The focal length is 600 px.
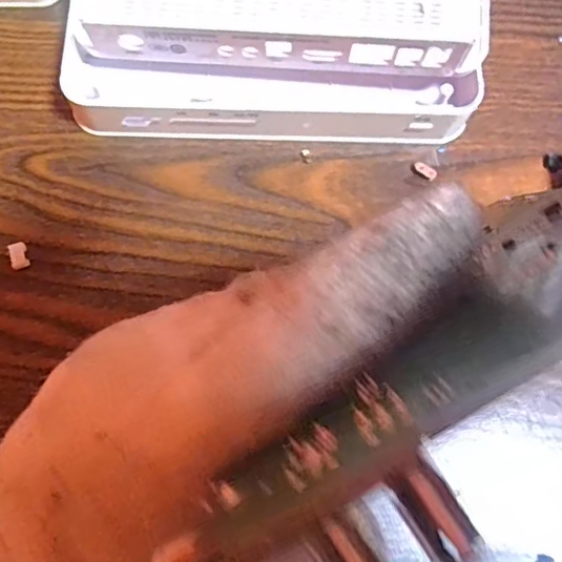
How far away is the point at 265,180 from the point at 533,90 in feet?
0.45

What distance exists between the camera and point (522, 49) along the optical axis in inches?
11.56

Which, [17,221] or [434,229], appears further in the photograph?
[17,221]

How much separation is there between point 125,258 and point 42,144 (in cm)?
6.8

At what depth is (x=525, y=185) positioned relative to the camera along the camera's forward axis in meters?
0.27

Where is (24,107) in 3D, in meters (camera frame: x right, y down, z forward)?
(-0.119, -0.080, 0.270)

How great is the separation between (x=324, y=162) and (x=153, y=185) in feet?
0.25

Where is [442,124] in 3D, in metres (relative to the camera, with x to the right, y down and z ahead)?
(0.070, -0.068, 0.262)

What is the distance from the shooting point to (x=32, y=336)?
24.3 cm

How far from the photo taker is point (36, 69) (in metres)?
0.28

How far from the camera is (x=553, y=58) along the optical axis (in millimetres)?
293

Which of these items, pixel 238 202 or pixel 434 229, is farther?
pixel 238 202

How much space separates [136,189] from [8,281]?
6.6 centimetres

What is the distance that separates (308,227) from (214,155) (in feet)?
0.18

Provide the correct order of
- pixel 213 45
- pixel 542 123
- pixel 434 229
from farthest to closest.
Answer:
pixel 542 123 → pixel 213 45 → pixel 434 229

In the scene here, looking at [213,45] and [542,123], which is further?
[542,123]

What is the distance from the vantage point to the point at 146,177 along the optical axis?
0.27 meters

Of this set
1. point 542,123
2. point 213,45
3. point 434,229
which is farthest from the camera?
point 542,123

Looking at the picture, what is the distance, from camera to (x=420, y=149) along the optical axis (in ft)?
0.91

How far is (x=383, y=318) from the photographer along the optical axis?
11.6cm

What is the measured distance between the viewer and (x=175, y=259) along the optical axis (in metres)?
0.26

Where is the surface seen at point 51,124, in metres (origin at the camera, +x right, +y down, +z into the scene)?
(-0.105, -0.072, 0.269)

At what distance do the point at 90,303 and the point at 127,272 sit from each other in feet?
0.06
